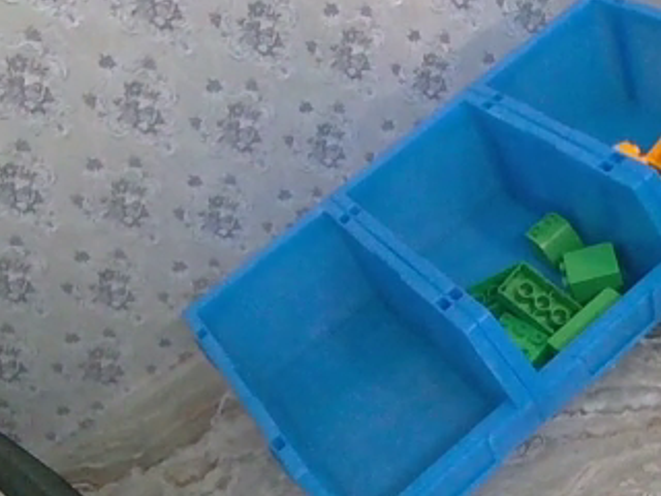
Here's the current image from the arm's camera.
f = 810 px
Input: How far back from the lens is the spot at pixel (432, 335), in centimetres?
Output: About 62.5 centimetres from the camera.
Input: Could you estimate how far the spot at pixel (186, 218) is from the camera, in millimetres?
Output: That's 730 millimetres.
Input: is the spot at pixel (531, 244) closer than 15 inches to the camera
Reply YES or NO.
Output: NO
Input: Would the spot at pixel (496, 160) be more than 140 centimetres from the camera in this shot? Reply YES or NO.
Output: NO
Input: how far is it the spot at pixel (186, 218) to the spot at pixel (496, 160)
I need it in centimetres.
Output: Estimated: 27.8 centimetres.
